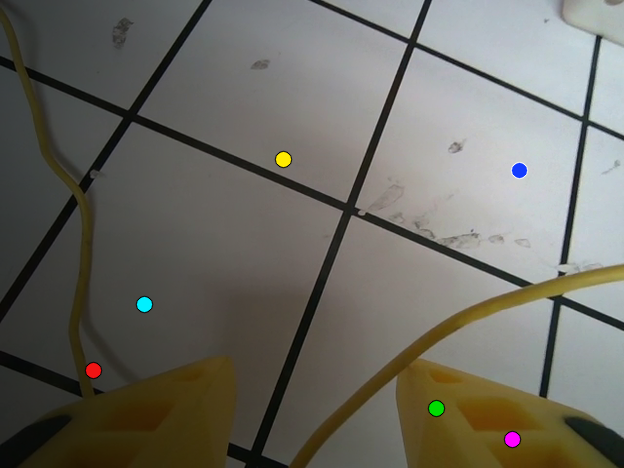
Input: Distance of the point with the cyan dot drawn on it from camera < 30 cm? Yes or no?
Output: Yes.
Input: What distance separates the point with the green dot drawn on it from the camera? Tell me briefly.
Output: 6.9 cm.
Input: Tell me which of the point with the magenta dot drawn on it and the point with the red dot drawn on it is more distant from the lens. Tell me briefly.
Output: The point with the red dot drawn on it is further.
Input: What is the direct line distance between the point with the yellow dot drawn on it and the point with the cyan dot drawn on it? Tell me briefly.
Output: I'd say 8.0 cm.
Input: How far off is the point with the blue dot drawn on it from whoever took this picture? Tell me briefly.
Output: Maybe 18.4 cm.
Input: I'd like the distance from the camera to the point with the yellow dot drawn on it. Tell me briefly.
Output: Looks like 16.6 cm.
